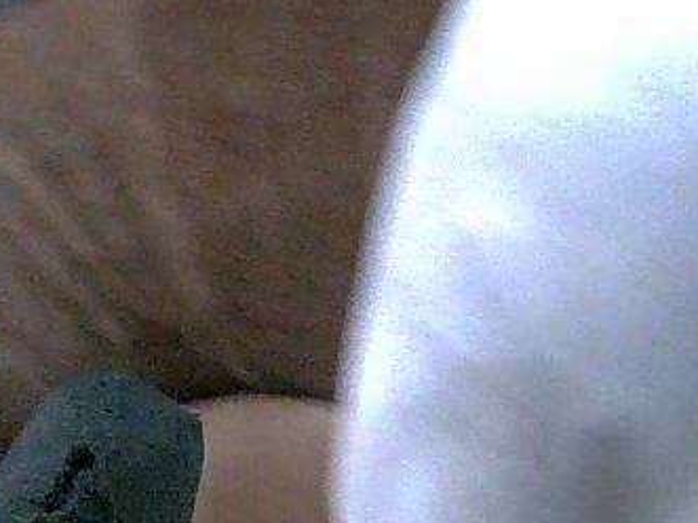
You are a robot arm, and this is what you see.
Which is nearer to us in this shot, the point at (39, 496) or the pillow located at (648, 315)? Answer in a sentence.

In the comparison between the point at (39, 496) and the pillow located at (648, 315), the closer to the camera is the point at (39, 496).

I need the actual distance from the pillow located at (648, 315) to the point at (98, 338), not the on-screen one. Answer in a sentence.

The Euclidean distance from the pillow located at (648, 315) to the point at (98, 338) measures 20.8 inches.

Find the depth of the point at (214, 292). Answer in a sentence.

Seen from the camera, the point at (214, 292) lies at a depth of 26.8 inches.

